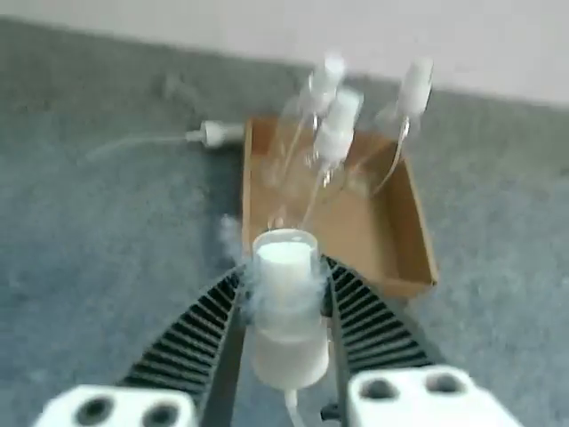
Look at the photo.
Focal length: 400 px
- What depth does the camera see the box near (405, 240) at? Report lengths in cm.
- The camera is 35.2 cm from the box near (405, 240).
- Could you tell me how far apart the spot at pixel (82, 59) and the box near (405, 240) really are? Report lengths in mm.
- About 363 mm.
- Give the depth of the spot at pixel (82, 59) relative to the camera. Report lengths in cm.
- It's about 40.8 cm away.
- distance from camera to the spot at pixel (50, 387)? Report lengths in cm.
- 24.6 cm.
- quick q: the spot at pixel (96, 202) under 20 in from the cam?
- yes
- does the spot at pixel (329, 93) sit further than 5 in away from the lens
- yes
